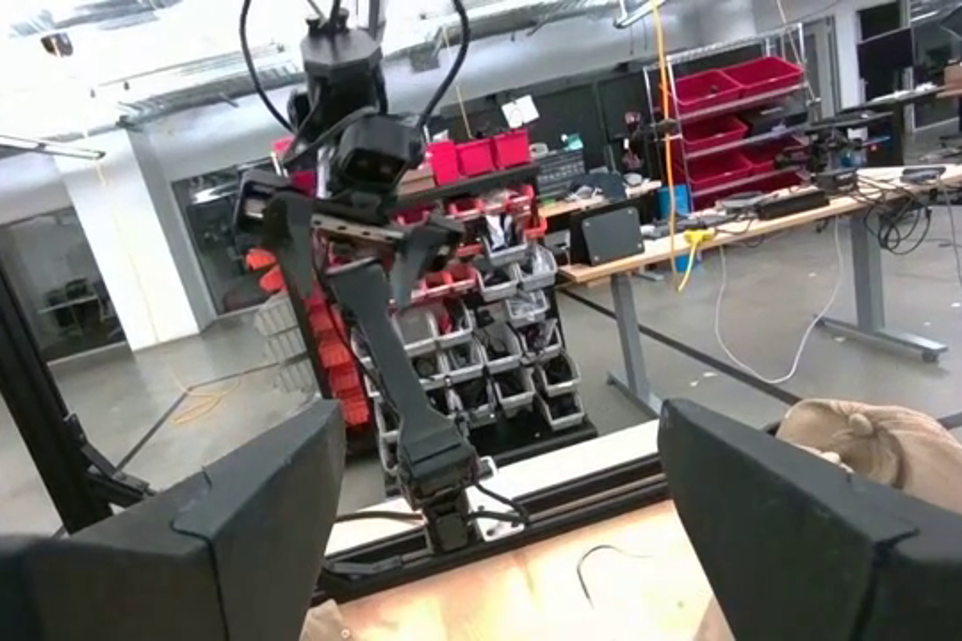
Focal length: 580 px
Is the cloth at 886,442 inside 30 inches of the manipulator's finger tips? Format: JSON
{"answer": true}

